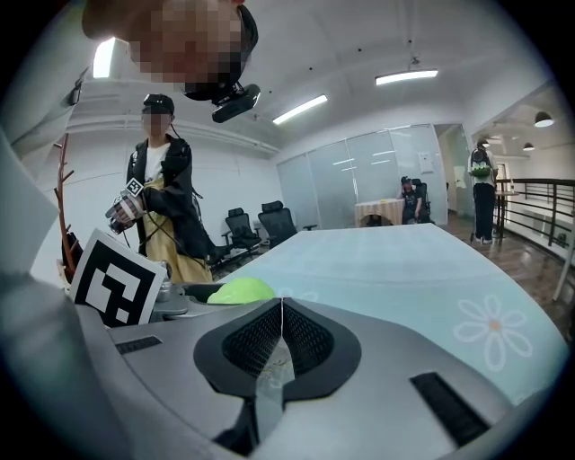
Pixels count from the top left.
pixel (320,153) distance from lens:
3.05m
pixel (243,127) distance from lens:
2.78m
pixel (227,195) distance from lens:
2.69m
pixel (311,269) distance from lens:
0.40m
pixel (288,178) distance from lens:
3.68m
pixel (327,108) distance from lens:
2.59m
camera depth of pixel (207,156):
2.34m
